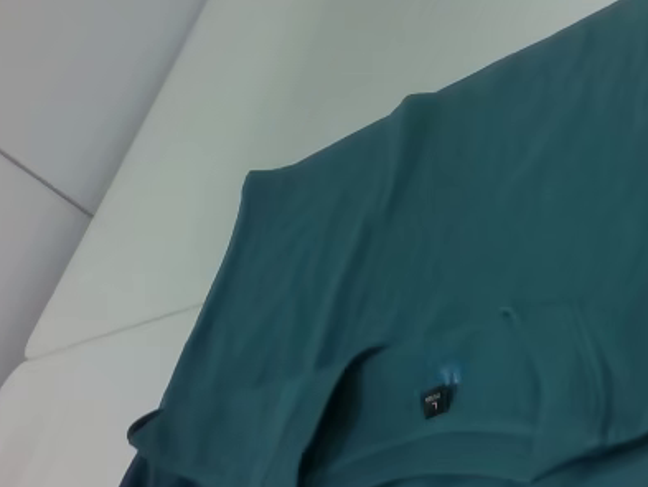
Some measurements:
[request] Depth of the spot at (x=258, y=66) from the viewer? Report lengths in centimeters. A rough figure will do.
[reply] 99 cm.
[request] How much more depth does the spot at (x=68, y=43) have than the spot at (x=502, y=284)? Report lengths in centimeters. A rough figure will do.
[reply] 65 cm.
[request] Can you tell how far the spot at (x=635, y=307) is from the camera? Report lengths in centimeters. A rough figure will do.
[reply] 42 cm.
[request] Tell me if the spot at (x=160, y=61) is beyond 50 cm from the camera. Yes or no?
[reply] Yes.
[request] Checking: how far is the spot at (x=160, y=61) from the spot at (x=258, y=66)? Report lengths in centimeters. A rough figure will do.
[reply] 28 cm.
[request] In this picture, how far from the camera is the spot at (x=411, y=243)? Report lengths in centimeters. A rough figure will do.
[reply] 59 cm.
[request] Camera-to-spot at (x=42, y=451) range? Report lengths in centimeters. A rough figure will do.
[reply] 82 cm.
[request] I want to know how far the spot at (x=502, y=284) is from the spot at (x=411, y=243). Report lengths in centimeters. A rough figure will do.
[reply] 10 cm.
